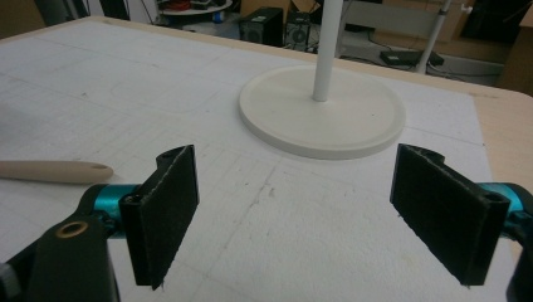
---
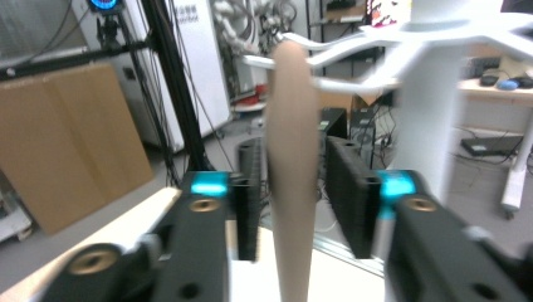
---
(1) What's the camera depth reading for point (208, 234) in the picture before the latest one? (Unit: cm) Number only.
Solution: 21.2
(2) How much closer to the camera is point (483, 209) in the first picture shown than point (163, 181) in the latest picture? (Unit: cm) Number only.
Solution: 201.5
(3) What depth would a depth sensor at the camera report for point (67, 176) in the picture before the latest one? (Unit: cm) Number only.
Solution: 24.1
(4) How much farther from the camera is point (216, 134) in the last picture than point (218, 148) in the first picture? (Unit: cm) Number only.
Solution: 238.5
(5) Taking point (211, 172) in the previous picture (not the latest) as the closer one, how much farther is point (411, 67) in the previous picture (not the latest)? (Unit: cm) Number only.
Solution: 172.2
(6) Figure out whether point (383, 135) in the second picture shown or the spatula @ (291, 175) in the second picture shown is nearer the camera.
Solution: spatula @ (291, 175) in the second picture shown
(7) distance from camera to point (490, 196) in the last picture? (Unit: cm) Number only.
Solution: 146.3
